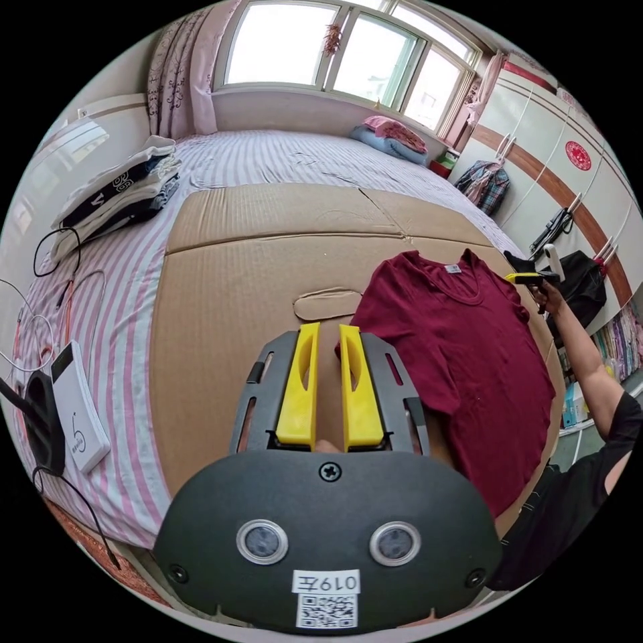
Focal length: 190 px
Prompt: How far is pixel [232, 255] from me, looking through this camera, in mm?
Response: 333

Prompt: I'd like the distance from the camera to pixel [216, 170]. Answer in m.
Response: 0.585

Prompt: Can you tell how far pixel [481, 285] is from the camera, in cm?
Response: 48.7

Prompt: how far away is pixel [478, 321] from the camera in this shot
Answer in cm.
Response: 39.2

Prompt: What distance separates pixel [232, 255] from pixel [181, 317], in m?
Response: 0.157

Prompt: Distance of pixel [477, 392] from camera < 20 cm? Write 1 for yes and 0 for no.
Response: 0

